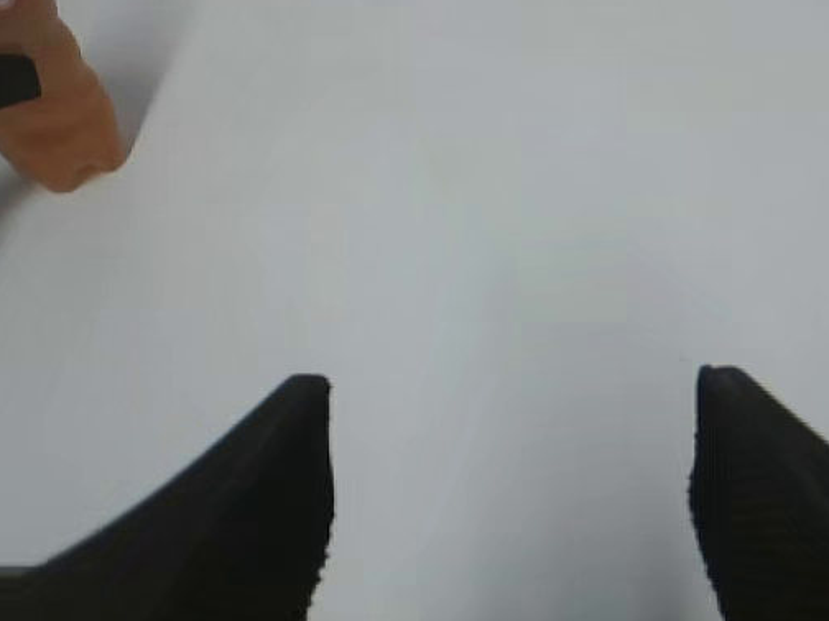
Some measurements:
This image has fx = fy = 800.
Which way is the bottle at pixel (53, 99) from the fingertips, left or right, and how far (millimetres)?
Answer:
Left by 228mm
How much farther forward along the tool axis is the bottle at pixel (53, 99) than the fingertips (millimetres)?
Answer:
315mm
